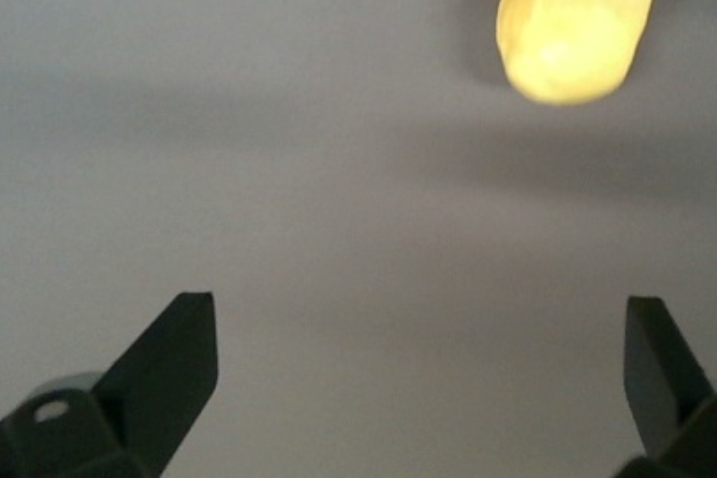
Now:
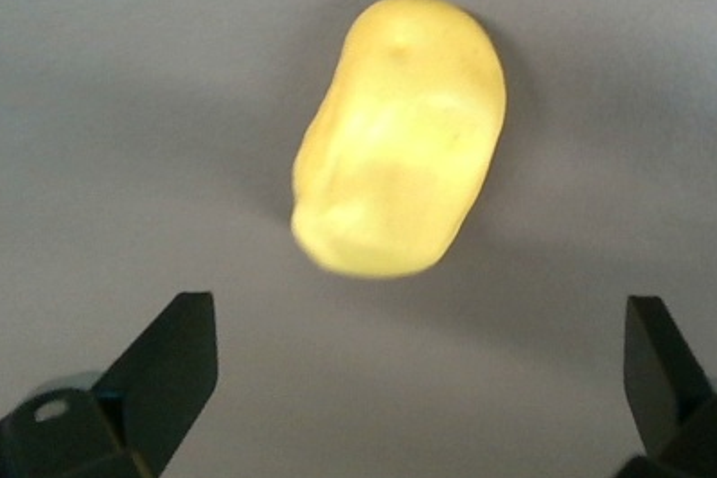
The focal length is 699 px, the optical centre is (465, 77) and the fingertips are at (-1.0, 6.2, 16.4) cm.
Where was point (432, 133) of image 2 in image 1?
out of view
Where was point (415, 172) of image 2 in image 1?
[599, 11]
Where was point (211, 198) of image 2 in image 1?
[427, 73]
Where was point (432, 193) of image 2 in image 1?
[614, 25]
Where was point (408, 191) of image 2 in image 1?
[597, 27]
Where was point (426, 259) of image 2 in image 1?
[616, 79]
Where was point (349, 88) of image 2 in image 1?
out of view
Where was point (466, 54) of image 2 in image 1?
out of view
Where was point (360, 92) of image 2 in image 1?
out of view
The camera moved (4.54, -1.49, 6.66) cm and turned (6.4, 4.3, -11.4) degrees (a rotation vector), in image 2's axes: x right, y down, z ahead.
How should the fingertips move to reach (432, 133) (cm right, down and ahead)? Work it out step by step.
Same point in image 1: out of view, so can't triangulate
Depth by eye ≈ 20.2 cm
Right of the camera = (x − centre x) × depth ÷ focal length = (432 − 465) × 20.2 ÷ 699 = -1.0 cm
Down from the camera = (y − centre y) × depth ÷ focal length = (133 − 77) × 20.2 ÷ 699 = 1.6 cm
From the fingertips = (right, down, depth) − fingertips = (-1.0, 1.6, 20.2) − (-1.0, 6.2, 16.4) = (0.0, -4.6, 3.8) cm
Would closing now pinch that exact spot? no
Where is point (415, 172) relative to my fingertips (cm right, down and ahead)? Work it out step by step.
Same point in image 1: (599, 11)
Lens distortion: small
With the camera's turn undone = (599, 11) rotated by (-6.4, -4.3, 11.4) degrees = (548, 111)
Parallax in x = 548 − 415 = 133 px
Pixels from centre = 548 − 465 = 83 px
Depth = (focal length × move right − pixels from centre × move ahead) ÷ parallax = (699 × 4.54 − 83 × 6.66) ÷ 133 = (3173.46 − 552.78) ÷ 133 = 2620.68 ÷ 133 = 19.7 cm
Right of the camera = (x − centre x) × depth ÷ focal length = (415 − 465) × 19.7 ÷ 699 = -1.4 cm
Down from the camera = (y − centre y) × depth ÷ focal length = (172 − 77) × 19.7 ÷ 699 = 2.7 cm
From the fingertips = (right, down, depth) − fingertips = (-1.4, 2.7, 19.7) − (-1.0, 6.2, 16.4) = (-0.4, -3.5, 3.3) cm
Would closing now pinch that exact spot? no
